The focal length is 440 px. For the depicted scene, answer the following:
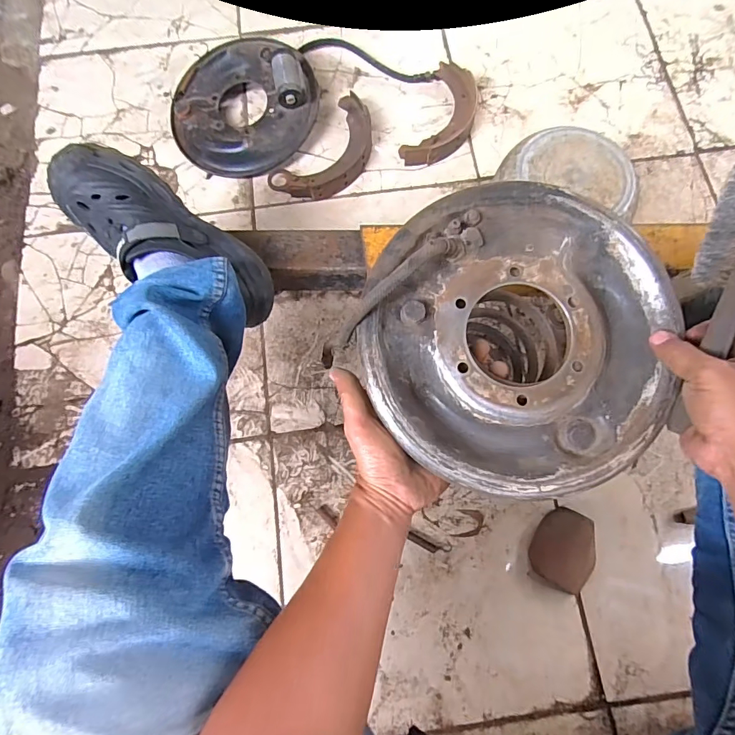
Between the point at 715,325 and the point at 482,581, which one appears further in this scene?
the point at 482,581

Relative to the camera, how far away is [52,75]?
2.719 feet

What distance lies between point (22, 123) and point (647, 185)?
1.121m

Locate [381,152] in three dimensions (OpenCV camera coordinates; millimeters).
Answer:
(25, -388, 791)

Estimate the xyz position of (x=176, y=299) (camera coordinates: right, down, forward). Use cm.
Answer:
(-19.1, -6.8, 43.8)

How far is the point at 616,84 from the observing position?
813mm

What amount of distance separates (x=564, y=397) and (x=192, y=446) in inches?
12.56

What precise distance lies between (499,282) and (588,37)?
2.581ft

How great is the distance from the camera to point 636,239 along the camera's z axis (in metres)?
0.381

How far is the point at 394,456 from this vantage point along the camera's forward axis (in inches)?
14.11

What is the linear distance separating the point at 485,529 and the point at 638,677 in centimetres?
25.9

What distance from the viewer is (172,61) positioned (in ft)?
2.736

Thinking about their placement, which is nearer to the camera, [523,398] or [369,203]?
[523,398]

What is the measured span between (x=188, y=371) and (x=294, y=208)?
0.448m

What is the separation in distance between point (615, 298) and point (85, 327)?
0.758 meters

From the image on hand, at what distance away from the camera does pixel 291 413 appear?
674 mm

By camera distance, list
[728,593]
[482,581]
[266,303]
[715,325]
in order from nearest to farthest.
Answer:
1. [715,325]
2. [728,593]
3. [266,303]
4. [482,581]

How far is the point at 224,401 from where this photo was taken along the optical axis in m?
0.434

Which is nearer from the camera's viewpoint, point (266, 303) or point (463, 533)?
point (266, 303)

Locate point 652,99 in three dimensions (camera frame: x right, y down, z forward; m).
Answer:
(0.525, -0.494, 0.806)

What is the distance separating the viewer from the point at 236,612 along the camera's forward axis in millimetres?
312

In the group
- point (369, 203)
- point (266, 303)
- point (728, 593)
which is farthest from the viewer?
point (369, 203)

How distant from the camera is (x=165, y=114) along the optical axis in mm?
812
